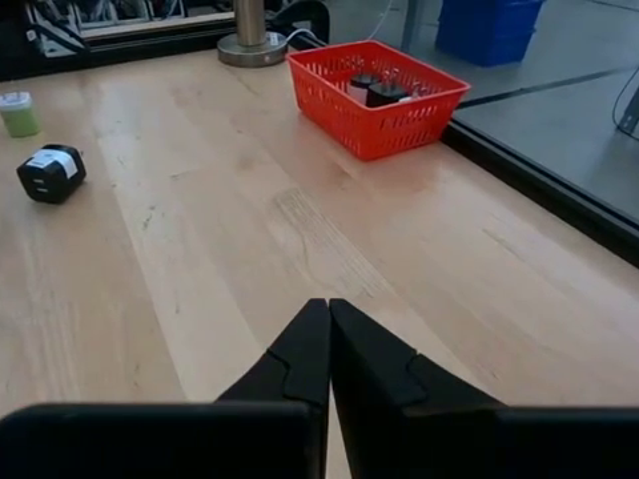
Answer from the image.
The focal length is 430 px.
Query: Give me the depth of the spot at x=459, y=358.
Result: 0.24 m
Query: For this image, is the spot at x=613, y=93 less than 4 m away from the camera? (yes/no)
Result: Yes
